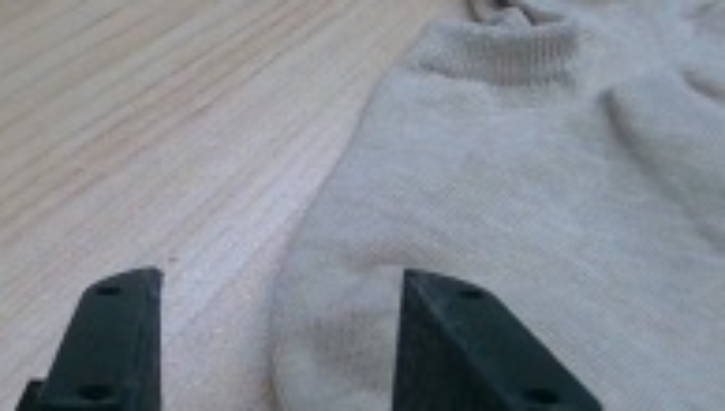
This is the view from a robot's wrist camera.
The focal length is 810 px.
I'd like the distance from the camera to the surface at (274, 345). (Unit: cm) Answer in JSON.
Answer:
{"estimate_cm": 14.9}
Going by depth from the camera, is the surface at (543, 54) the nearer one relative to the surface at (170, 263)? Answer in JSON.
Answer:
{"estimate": false}
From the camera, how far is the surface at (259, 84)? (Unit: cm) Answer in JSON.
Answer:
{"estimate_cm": 19.4}
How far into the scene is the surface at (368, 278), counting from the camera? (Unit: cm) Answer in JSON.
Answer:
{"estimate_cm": 15.9}
